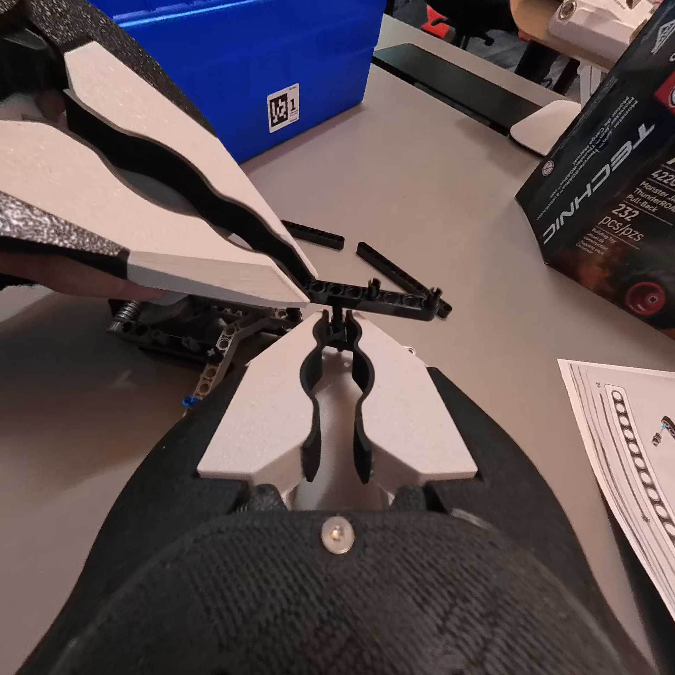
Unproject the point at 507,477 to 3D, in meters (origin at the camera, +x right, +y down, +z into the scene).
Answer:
(0.038, 0.031, 0.063)

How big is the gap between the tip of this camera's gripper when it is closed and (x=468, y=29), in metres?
2.44

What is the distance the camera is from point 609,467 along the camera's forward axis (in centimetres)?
16.1

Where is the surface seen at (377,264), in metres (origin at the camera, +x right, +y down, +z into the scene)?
(0.031, -0.056, 0.217)

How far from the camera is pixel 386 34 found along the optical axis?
0.47 m

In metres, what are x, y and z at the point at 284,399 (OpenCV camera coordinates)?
(-0.015, 0.018, 0.082)

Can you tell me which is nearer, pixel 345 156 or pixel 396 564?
pixel 396 564

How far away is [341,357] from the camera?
0.18m

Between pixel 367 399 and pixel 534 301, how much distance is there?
0.668ft

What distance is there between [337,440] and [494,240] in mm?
217

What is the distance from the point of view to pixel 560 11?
22.8 cm

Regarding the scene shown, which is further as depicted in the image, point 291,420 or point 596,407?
point 596,407

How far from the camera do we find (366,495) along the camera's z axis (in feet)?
0.48

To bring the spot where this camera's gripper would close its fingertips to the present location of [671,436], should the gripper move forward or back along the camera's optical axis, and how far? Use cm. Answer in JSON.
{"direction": "forward", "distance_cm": 2.1}

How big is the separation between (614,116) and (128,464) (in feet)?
1.20

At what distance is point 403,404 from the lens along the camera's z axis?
3.17 inches

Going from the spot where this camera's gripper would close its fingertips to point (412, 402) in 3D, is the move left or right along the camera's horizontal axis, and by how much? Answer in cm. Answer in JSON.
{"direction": "right", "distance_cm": 2.2}

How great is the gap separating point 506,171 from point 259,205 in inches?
12.32

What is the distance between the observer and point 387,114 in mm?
340

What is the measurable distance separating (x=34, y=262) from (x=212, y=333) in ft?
0.25

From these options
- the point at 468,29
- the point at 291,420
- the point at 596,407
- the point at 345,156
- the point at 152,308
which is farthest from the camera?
the point at 468,29

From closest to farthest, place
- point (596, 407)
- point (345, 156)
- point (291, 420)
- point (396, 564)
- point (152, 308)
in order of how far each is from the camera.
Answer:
point (396, 564) → point (291, 420) → point (152, 308) → point (596, 407) → point (345, 156)

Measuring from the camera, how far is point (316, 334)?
4.49 inches

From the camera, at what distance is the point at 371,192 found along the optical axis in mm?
266

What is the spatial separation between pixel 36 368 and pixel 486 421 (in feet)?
0.75

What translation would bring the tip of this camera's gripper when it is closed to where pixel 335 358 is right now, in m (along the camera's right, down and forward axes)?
(-0.001, 0.028, 0.029)

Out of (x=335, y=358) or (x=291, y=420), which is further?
(x=335, y=358)
